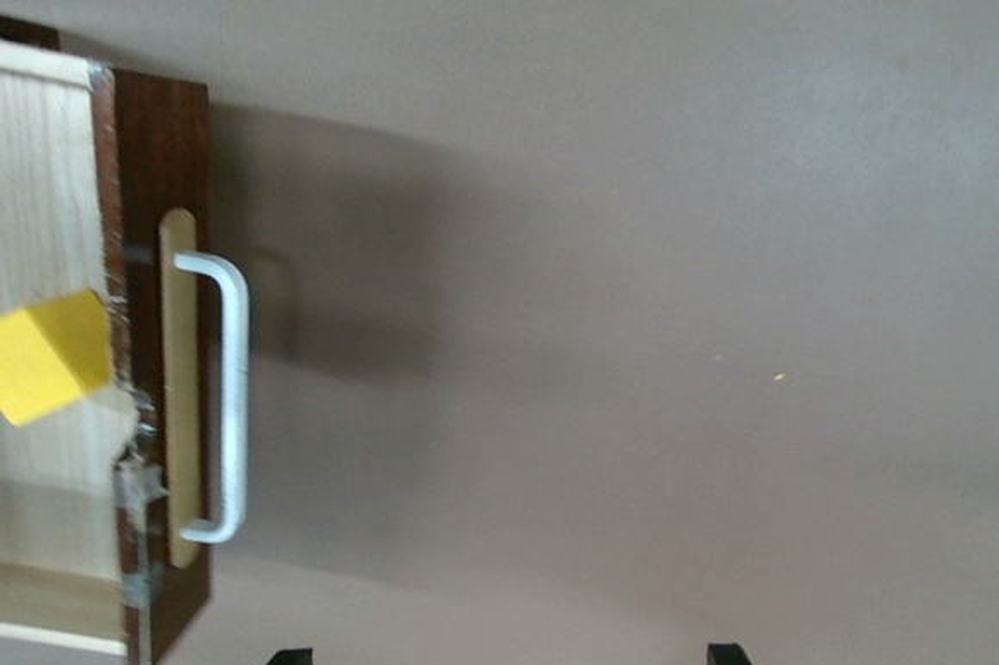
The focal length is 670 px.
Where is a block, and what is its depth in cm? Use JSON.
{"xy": [57, 357], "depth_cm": 32.5}
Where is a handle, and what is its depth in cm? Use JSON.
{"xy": [235, 398], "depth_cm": 35.2}
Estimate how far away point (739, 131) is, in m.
0.410
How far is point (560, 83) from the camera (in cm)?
41.0
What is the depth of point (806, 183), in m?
0.417
